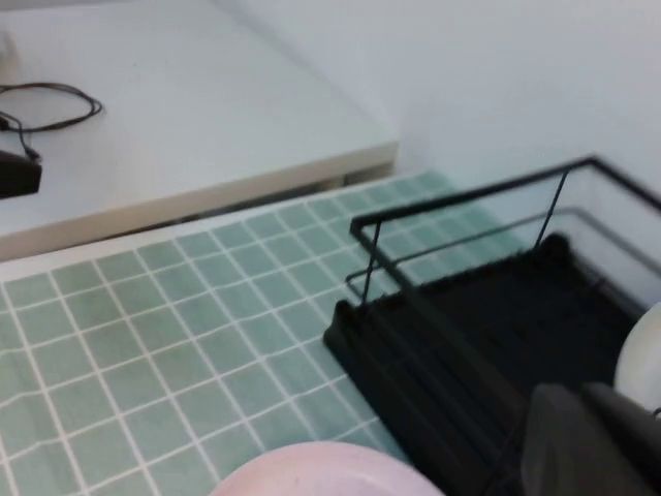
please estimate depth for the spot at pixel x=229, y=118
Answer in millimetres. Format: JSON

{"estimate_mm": 824}

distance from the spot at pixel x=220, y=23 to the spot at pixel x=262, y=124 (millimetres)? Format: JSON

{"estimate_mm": 353}

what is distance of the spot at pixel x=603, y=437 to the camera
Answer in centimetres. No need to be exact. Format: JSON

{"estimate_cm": 9}

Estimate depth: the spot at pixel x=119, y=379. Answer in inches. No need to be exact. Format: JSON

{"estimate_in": 19}

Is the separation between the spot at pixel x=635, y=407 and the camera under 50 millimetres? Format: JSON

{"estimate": false}

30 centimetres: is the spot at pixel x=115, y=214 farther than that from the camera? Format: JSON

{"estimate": true}

